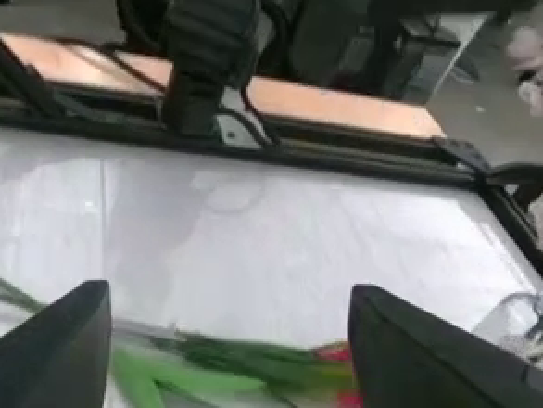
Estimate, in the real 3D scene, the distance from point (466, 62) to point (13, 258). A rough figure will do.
141 inches
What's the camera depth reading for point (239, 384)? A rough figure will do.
15 inches
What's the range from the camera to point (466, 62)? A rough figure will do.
144 inches
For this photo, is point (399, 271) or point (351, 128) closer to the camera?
point (399, 271)
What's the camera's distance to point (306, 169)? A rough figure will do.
25 inches
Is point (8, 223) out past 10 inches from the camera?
yes
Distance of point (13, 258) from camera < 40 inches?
yes
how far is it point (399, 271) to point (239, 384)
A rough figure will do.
9 inches
